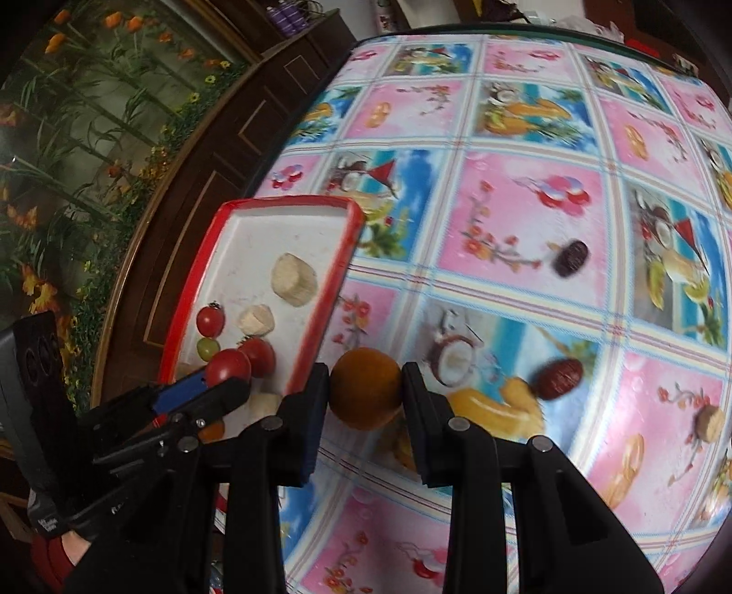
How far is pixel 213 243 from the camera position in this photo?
1.002ft

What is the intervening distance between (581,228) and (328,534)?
29.6cm

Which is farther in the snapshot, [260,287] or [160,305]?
[160,305]

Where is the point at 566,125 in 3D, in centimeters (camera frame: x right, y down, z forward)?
(19.4, -16.7, 17.5)

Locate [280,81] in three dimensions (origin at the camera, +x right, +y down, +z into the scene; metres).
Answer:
(-0.372, -0.990, 0.939)

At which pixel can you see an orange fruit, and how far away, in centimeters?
(366,389), 10.8 centimeters

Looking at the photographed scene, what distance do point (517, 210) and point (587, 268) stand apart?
68 mm

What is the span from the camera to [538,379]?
0.448 ft

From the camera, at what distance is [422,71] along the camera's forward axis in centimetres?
28.4

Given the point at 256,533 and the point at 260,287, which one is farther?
the point at 260,287

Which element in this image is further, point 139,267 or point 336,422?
point 139,267

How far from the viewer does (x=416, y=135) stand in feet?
0.808

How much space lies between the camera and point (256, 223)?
0.988 feet

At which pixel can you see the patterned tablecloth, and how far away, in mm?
(503, 206), 185 mm

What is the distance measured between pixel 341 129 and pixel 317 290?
0.212 m

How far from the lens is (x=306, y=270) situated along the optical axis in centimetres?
21.7

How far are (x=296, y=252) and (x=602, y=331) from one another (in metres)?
0.257

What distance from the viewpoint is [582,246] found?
0.137 meters

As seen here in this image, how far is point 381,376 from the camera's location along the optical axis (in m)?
0.110
